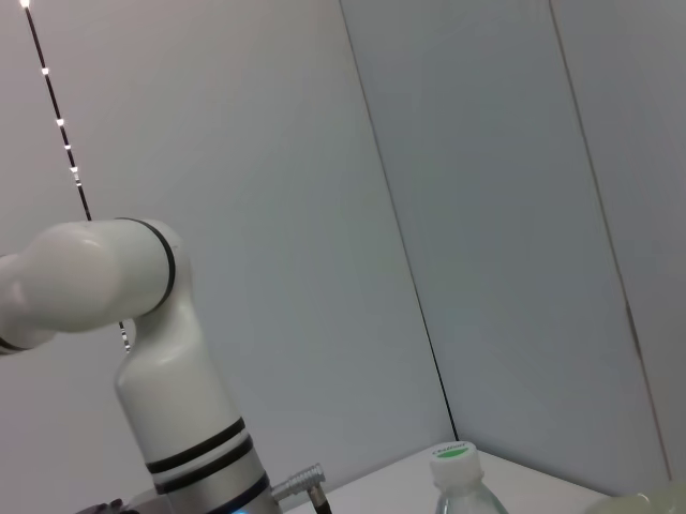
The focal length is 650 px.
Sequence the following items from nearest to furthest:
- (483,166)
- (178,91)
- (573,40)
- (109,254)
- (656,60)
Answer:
(109,254), (656,60), (573,40), (483,166), (178,91)

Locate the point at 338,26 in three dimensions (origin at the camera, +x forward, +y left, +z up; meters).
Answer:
(0.913, 0.017, 0.325)

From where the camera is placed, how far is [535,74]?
61.1 centimetres

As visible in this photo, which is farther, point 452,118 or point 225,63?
point 225,63

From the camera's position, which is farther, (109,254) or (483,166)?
(483,166)

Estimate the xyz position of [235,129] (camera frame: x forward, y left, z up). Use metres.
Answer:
(0.855, 0.151, 0.170)

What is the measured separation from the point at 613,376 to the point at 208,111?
0.573 metres

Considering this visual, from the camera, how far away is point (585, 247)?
61.1 cm

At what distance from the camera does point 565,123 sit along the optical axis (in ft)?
1.947

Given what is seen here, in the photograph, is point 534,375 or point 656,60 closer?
point 656,60

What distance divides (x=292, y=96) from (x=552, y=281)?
43.4 cm

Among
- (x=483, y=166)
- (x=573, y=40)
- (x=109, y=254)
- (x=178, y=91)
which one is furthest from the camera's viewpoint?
(x=178, y=91)

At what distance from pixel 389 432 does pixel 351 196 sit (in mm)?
337

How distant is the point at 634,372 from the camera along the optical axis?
23.60 inches

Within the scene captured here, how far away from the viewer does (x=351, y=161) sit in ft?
2.988

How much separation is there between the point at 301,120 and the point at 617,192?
0.461 m

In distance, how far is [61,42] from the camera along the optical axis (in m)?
0.785

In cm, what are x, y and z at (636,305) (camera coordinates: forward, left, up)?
(57.5, -25.1, -4.2)

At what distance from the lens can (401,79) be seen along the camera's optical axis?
82.4 cm

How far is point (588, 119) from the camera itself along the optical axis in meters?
0.567

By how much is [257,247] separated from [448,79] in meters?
0.324

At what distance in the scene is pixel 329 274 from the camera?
89.4cm

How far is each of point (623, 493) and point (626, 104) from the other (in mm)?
386
